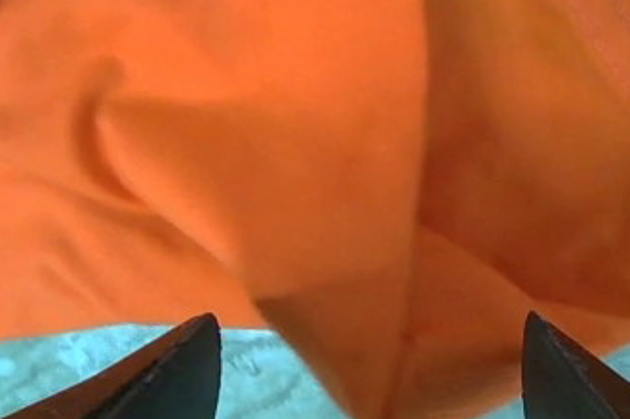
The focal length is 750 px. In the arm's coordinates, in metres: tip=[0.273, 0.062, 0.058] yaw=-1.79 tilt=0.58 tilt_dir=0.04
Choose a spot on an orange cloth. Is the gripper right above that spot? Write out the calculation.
Orange cloth: pixel (364, 73)
Spot straight below the gripper: (396, 275)
Offset right in the picture ≈ -0.008 m
Offset up in the picture ≈ 0.046 m
Picture right, in the arm's axes = (cos(yaw), sin(yaw)) = (cos(-1.79), sin(-1.79)) = (-0.217, -0.976)
Picture up, in the arm's axes = (-sin(yaw), cos(yaw)) = (0.976, -0.217)
Move = offset right · picture right + offset up · picture up = -0.008 · (-0.217, -0.976) + 0.046 · (0.976, -0.217) = (0.047, -0.002) m
New position = tip + move = (0.273, 0.062) + (0.047, -0.002) = (0.320, 0.060) m
Length of the move = √(0.047² + (-0.002)²) = 0.047 m
Lined up (within 0.02 m)? 0.047 ≥ 0.02, so no
